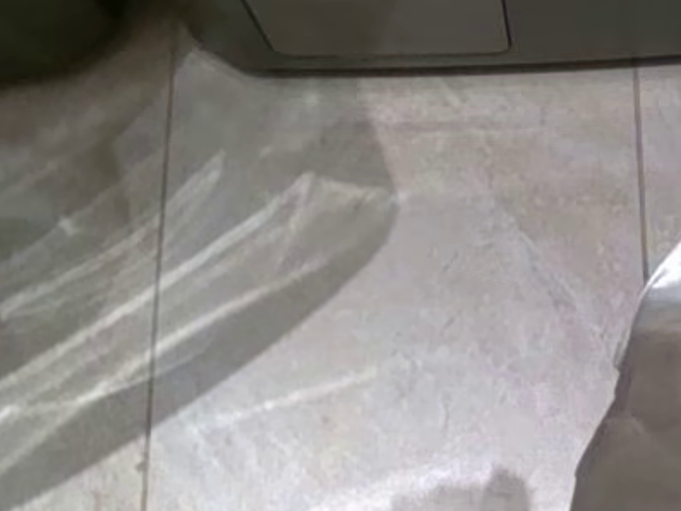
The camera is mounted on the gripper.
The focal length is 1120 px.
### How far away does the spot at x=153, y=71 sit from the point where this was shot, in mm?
Somewhere near 869 millimetres.

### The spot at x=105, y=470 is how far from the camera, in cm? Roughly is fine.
Roughly 78 centimetres from the viewpoint.

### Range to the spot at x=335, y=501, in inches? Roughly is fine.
I'd estimate 29 inches.

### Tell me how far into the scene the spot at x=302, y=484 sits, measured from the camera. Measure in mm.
Approximately 748 millimetres.

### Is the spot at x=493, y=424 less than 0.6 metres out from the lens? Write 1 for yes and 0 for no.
0

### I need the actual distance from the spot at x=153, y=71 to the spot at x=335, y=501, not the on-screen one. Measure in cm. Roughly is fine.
About 34 centimetres.

